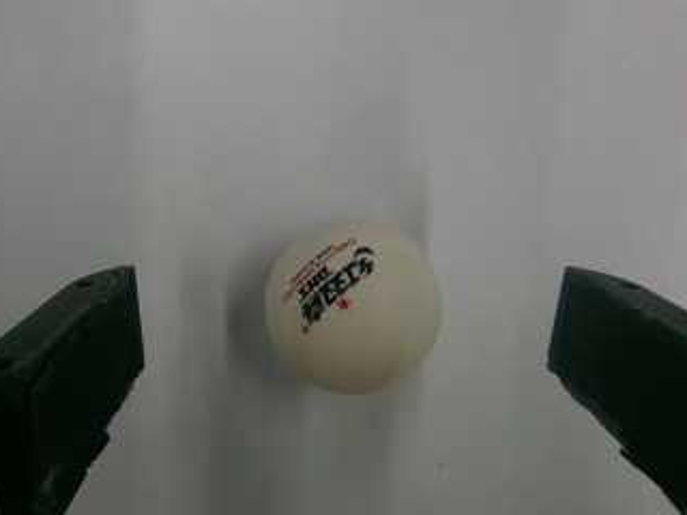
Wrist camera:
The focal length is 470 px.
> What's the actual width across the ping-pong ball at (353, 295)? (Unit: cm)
Approximately 3.8 cm
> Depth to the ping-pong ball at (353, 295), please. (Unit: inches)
Approximately 3.6 in
